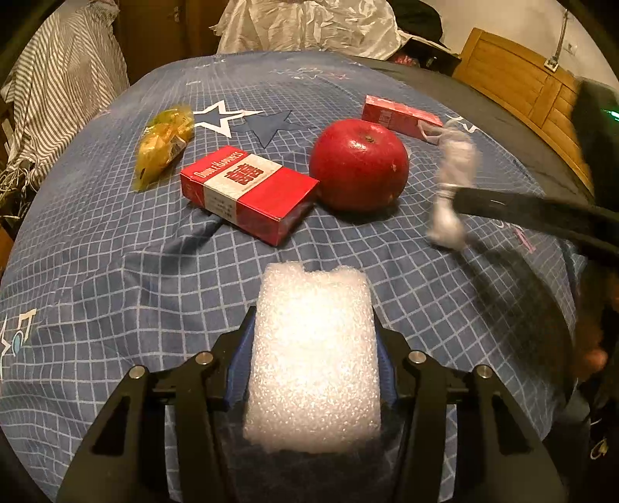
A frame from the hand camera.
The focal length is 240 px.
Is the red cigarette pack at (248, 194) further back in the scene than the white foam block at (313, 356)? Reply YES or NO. YES
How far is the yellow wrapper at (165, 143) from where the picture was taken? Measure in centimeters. The camera is 17 centimeters from the yellow wrapper at (165, 143).
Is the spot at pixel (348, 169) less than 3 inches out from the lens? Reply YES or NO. NO
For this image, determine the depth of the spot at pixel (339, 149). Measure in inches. Somewhere near 6 inches.
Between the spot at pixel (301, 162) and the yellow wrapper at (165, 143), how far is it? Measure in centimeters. I get 13 centimeters.
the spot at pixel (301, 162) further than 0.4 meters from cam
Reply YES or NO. NO
